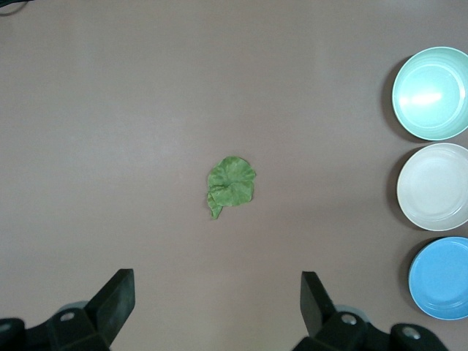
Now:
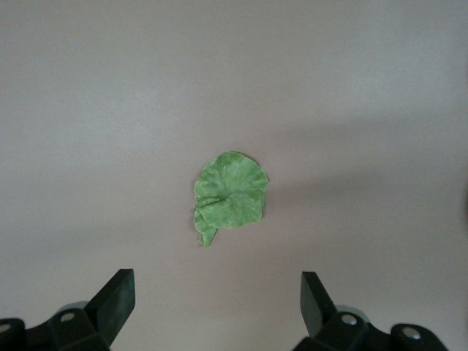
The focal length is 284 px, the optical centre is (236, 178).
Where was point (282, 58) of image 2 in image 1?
[263, 98]
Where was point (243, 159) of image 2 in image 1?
[239, 160]
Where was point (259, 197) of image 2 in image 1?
[250, 185]
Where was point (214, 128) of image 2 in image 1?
[221, 141]
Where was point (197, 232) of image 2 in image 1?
[209, 209]
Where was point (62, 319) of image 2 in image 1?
on the gripper
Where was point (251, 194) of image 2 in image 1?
[245, 183]
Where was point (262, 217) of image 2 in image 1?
[252, 199]
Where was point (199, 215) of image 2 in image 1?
[210, 197]
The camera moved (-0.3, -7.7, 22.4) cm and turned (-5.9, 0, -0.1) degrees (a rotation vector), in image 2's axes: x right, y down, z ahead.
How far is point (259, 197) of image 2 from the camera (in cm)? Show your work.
Match in image 1: (250, 185)
Lens distortion: small
Without the rotation = (250, 185) rotated by (5.9, 0, 0.1) degrees = (250, 156)
Parallax in y = 156 - 197 = -41 px
Pixels from centre = 156 - 178 = -22 px
Depth = (focal length × move down - pixels from centre × move ahead) / parallax = (284 × (-7.7) - (-22) × 22.4) / (-41) = (-2186.8 - (-492.8)) / (-41) = -1694 / (-41) = 41.3 cm
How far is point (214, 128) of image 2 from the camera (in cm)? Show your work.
Match in image 1: (221, 141)
Lens distortion: small
Without the rotation = (221, 141) rotated by (5.9, 0, 0.1) degrees = (221, 111)
Parallax in y = 111 - 128 = -17 px
Pixels from centre = 111 - 178 = -67 px
Depth = (focal length × move down - pixels from centre × move ahead) / parallax = (284 × (-7.7) - (-67) × 22.4) / (-17) = (-2186.8 - (-1500.8)) / (-17) = -686 / (-17) = 40.4 cm
